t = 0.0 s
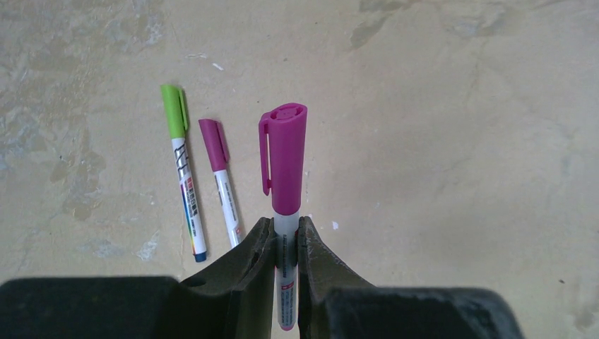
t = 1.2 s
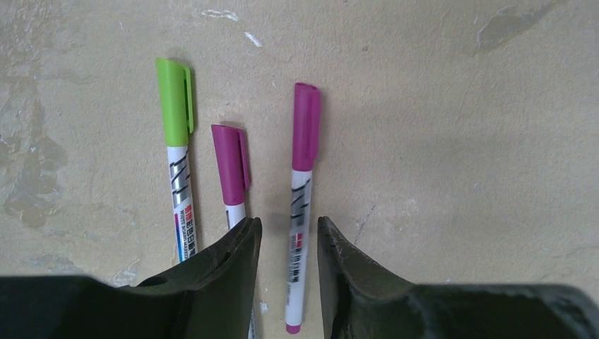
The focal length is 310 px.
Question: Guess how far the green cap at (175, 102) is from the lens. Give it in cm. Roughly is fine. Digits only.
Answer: 15

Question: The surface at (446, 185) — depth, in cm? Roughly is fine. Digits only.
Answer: 16

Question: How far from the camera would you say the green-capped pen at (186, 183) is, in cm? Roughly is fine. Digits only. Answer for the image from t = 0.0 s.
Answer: 24

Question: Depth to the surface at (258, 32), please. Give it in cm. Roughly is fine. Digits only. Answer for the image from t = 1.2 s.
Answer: 14

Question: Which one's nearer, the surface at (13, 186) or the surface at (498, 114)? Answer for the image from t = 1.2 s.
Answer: surface at (498, 114)

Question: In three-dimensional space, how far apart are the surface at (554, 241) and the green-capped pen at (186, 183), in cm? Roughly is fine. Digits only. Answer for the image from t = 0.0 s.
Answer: 30

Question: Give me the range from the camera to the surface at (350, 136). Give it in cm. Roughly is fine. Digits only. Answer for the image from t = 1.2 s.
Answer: 15

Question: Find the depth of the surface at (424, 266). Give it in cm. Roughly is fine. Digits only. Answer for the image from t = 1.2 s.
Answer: 17

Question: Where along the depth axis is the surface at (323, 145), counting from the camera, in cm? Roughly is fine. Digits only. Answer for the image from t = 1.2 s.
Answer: 16

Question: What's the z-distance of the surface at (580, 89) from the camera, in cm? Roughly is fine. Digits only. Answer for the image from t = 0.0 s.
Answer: 23

